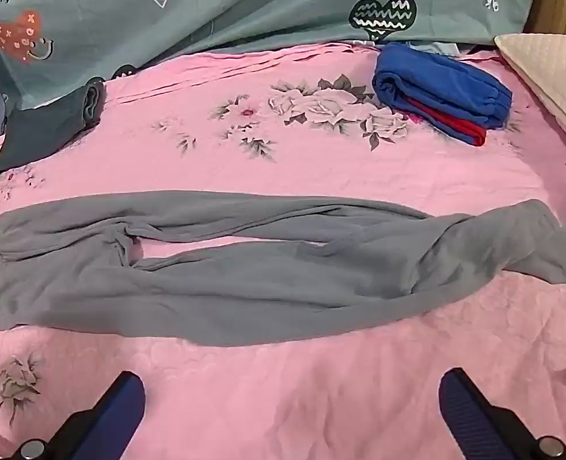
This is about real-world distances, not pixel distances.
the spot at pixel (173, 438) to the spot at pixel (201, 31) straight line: 665 mm
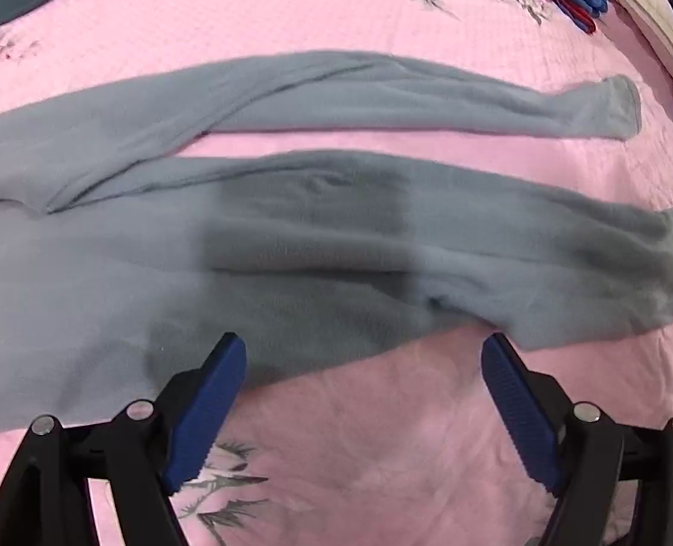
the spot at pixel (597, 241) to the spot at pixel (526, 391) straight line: 192 mm
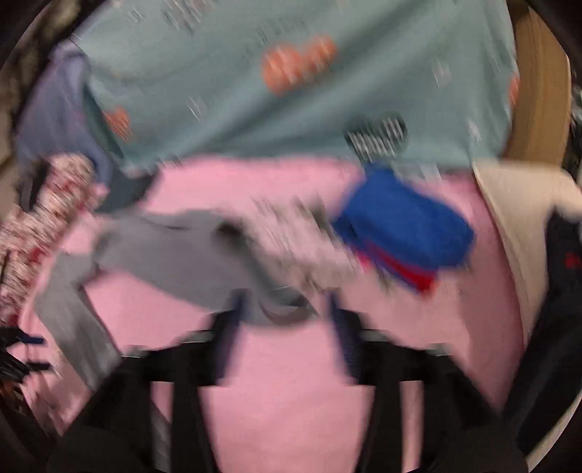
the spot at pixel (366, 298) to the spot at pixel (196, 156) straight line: 556 mm
